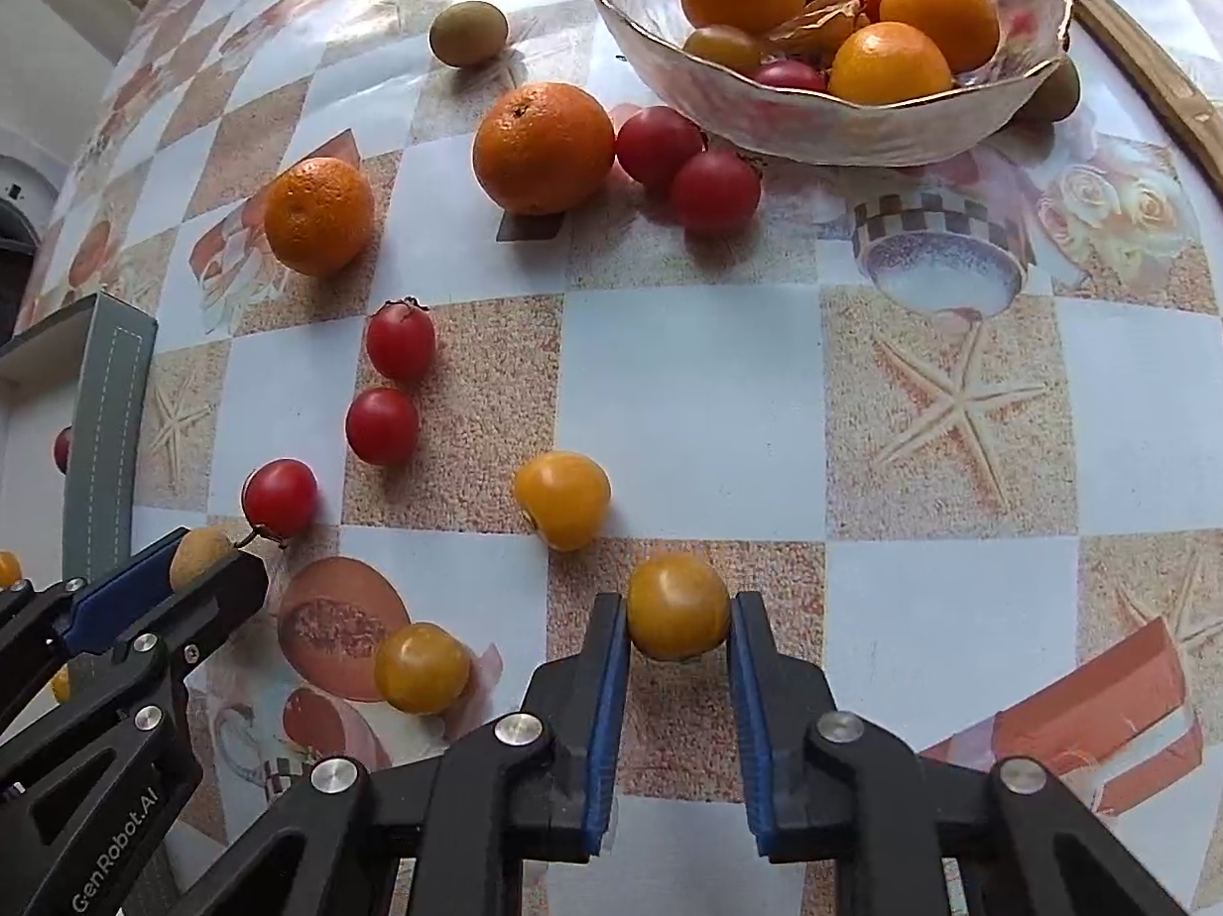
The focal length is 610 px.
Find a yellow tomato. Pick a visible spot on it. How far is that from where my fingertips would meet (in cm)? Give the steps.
Where the fingertips would meet: at (679, 628), depth ≈ 12.9 cm
Yellow tomato: at (677, 609), depth ≈ 11.3 cm
Ahead = object depth − fingertip depth = 11.3 − 12.9 = -1.6 cm
Right of the fingertips ≈ 0.0 cm
Down from the fingertips ≈ -0.8 cm
Straight-line distance = √(ahead² + right² + down²) = √((-1.6)² + 0.0² + (-0.8)²) = 1.8 cm
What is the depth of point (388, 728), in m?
0.147
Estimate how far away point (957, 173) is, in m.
0.148
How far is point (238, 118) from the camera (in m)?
0.204
